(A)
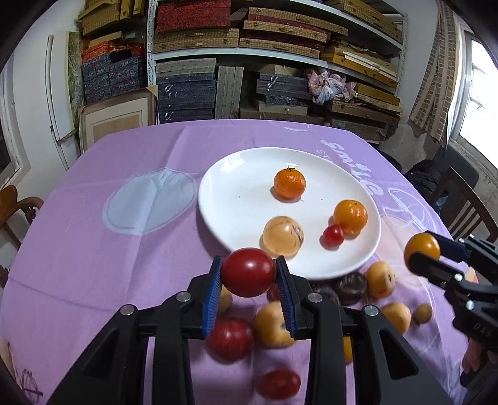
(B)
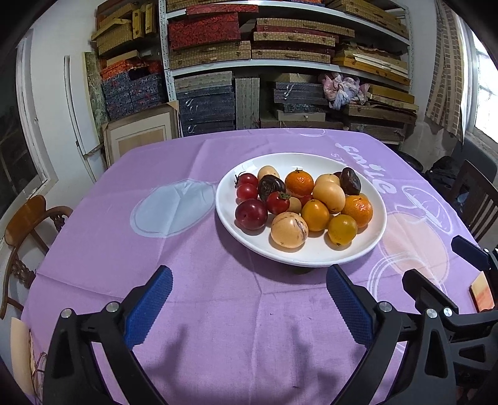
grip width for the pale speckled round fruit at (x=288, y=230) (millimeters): 46
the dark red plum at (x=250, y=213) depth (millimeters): 236
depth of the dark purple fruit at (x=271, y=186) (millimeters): 265
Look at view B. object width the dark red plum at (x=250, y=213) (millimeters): 41
